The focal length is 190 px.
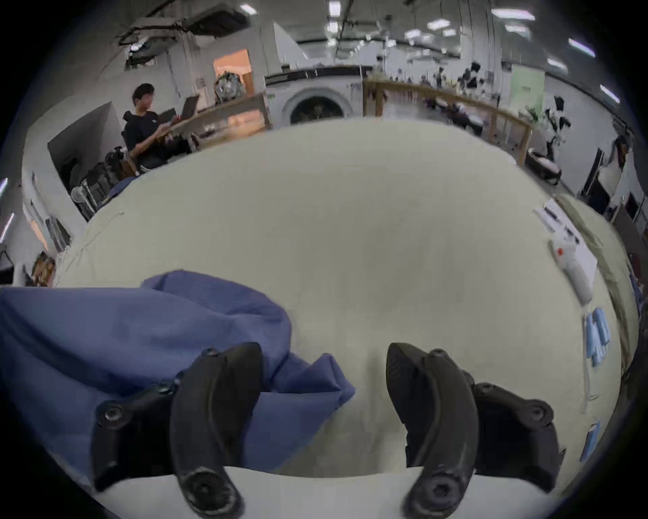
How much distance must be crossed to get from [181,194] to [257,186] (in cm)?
23.2

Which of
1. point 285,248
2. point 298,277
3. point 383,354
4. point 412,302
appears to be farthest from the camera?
point 285,248

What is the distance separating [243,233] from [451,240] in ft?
0.874

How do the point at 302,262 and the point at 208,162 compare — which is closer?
the point at 302,262

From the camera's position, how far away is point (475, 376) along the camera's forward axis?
0.112 meters

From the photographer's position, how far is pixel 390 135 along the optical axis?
44.8cm

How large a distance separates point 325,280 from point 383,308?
0.200 feet

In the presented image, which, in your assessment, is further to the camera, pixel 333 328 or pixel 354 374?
pixel 333 328

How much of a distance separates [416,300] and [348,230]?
0.362ft

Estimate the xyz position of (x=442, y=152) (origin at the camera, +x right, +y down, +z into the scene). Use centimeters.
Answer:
(29.1, -26.3, 36.6)

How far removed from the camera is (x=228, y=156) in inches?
18.89

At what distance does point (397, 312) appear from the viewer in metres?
0.157

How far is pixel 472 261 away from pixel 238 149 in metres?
0.654

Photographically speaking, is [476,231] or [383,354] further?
[476,231]

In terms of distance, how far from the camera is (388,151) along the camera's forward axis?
36.7cm

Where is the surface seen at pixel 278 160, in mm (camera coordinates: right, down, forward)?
(-100, -221, 385)

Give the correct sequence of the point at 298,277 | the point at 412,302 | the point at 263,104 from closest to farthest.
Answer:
the point at 412,302 → the point at 298,277 → the point at 263,104

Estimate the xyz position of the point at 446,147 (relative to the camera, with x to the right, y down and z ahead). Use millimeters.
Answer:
(330, -304, 392)

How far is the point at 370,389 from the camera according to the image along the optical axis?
4.80 inches

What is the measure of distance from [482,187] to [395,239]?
25.3cm

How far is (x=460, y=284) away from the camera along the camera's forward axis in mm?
163

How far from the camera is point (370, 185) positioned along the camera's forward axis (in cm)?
28.0

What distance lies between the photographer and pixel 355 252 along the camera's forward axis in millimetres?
202
